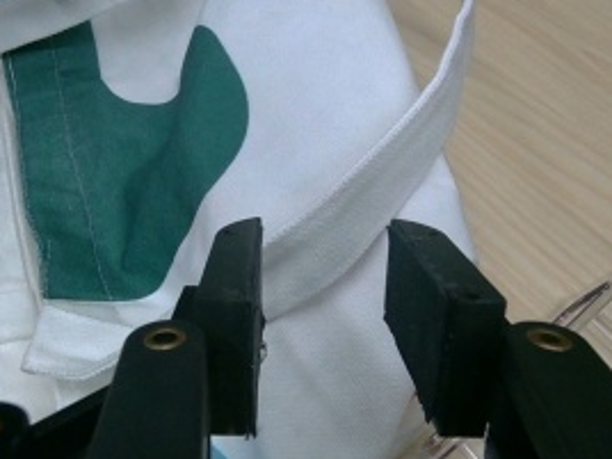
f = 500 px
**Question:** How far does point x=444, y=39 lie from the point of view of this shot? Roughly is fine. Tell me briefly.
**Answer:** The camera sees point x=444, y=39 at a depth of 31 centimeters.

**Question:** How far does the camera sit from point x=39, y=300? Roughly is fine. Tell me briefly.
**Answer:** The range from the camera to point x=39, y=300 is 20 centimeters.

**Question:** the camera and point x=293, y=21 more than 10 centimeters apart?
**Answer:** yes

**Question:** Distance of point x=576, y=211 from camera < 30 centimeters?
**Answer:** yes

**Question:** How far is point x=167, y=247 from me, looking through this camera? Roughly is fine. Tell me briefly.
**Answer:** From the viewpoint of this photo, point x=167, y=247 is 19 centimeters away.

